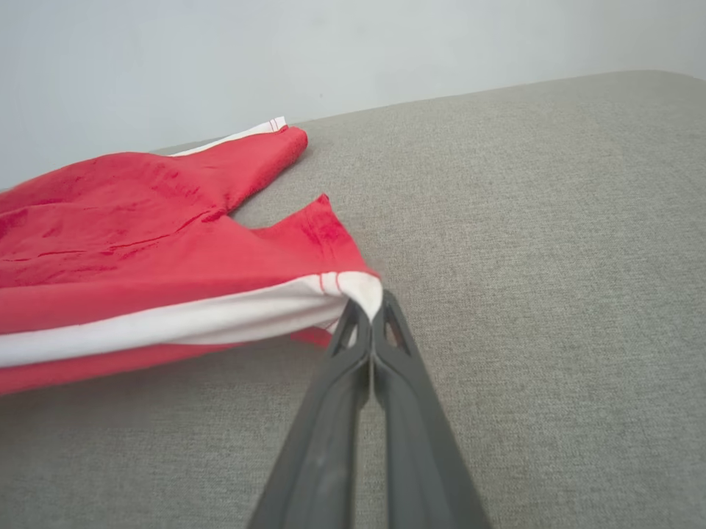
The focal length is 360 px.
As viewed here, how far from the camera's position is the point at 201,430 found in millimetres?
170

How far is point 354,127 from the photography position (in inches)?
15.28

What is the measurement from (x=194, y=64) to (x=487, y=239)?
0.65m

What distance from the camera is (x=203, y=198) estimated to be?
296 mm

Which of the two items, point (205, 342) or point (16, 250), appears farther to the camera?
point (16, 250)

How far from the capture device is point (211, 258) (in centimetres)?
22.5

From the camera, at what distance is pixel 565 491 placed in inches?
4.48

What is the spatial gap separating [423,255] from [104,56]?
735 millimetres

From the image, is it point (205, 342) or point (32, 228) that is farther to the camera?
point (32, 228)

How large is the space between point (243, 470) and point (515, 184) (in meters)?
0.23

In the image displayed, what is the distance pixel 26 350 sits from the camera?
0.481ft

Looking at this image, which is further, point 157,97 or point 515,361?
point 157,97

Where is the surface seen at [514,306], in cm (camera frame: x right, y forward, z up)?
(8.1, 17.2, -2.1)

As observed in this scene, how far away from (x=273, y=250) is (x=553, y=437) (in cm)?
17.5

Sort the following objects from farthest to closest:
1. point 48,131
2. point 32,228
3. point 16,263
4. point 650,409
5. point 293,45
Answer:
point 48,131 > point 293,45 > point 32,228 > point 16,263 > point 650,409

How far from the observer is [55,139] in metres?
0.76

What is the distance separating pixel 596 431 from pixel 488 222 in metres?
0.13

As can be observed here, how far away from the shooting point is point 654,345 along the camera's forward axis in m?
0.14

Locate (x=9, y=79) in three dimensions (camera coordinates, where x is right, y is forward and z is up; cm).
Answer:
(-62.3, 70.1, 33.6)

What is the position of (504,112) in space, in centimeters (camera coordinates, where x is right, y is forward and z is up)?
(14.8, 34.9, 14.8)

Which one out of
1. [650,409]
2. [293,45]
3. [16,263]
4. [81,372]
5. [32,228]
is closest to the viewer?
[650,409]

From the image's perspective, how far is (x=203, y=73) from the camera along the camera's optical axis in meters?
0.66

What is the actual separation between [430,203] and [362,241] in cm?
5.4
